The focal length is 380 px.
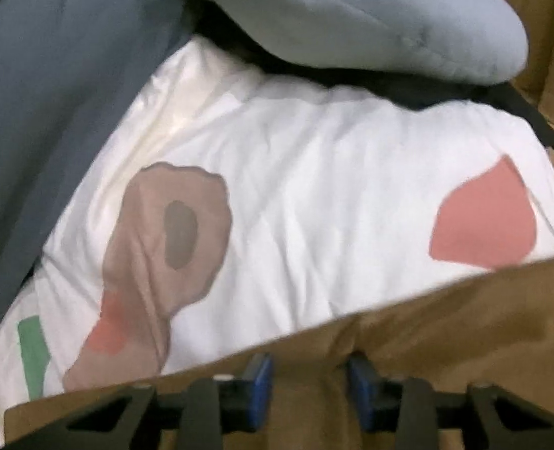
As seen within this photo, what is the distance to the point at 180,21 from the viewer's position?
225 millimetres

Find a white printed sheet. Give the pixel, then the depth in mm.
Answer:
(337, 194), 174 mm

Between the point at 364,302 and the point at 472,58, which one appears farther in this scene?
the point at 472,58

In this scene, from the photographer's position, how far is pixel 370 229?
16.3 cm

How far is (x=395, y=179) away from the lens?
0.564ft

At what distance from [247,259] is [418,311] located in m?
0.08

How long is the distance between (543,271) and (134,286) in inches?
8.22

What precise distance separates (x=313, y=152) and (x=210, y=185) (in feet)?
0.18

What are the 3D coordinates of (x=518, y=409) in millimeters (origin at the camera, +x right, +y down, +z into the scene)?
(57, 43, 67)

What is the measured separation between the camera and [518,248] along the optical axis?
0.15 meters

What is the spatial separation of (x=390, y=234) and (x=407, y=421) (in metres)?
0.10

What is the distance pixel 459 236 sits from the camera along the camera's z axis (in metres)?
0.16

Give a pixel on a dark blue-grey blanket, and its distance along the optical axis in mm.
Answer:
(7, 92), 158 mm

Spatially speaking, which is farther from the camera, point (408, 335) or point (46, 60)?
point (46, 60)

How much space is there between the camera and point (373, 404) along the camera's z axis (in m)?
0.09

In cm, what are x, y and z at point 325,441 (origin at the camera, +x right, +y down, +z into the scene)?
(1.7, 7.9, 12.0)

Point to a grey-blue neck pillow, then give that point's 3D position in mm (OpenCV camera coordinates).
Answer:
(337, 6), at (30, -121, 178)

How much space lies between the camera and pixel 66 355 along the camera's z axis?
0.18m

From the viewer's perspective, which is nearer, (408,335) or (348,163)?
(408,335)

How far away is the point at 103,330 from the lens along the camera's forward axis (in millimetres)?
190
